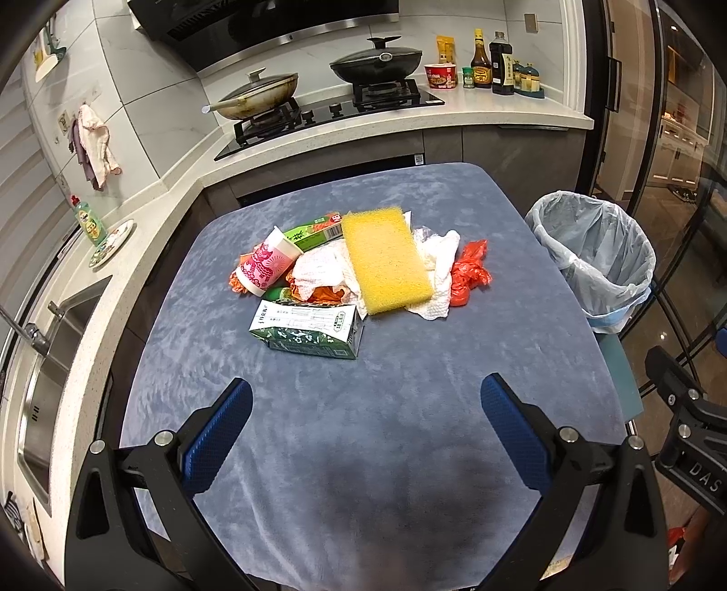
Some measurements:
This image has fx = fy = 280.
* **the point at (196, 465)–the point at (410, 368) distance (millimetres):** 243
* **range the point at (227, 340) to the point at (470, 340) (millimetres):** 317
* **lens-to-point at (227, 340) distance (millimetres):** 360
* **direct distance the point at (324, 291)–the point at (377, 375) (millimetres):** 118
